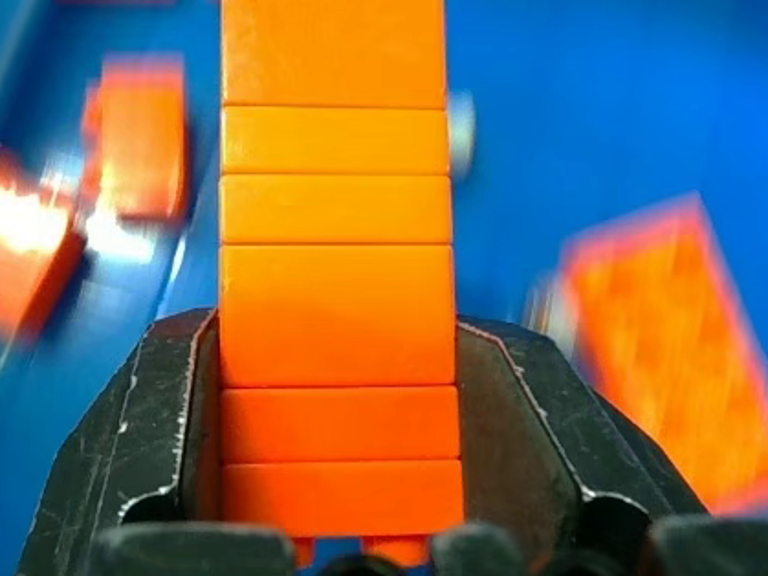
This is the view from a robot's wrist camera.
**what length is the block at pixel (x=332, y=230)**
about 3.2 cm

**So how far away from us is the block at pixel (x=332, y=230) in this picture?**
about 9.7 cm

